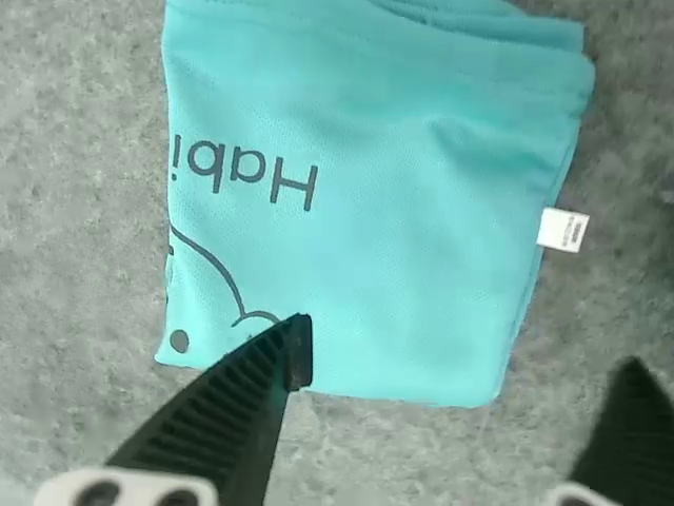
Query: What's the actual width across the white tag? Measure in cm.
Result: 1.8
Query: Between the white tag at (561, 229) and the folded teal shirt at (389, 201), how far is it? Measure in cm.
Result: 7.1
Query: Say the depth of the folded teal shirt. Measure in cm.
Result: 20.0
